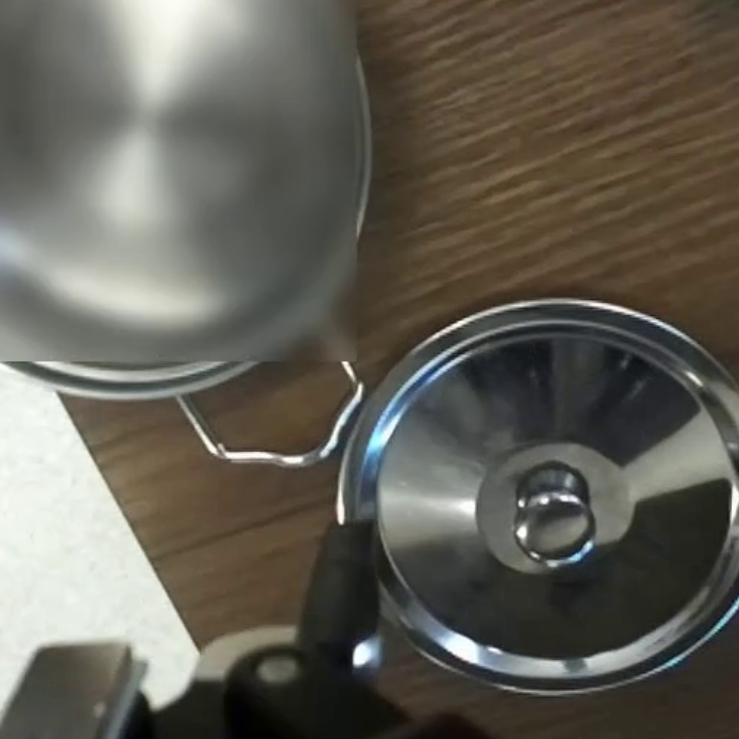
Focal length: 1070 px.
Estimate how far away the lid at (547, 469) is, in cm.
25.8
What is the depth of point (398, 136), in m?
0.216
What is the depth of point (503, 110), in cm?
21.4
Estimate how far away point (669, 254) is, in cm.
22.3
